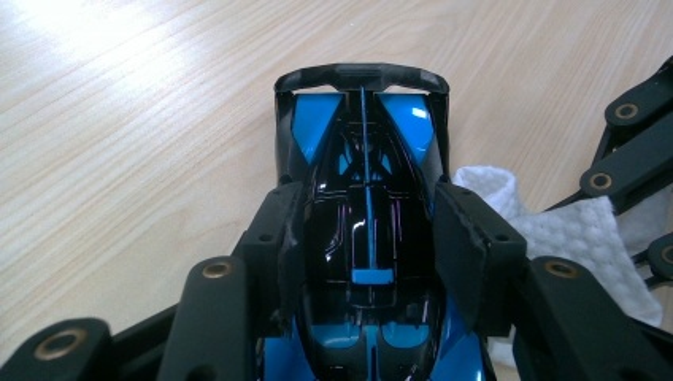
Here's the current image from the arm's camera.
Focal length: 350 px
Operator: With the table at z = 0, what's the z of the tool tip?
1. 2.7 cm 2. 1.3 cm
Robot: 1.
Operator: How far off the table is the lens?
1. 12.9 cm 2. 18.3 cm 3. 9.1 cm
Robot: 1.
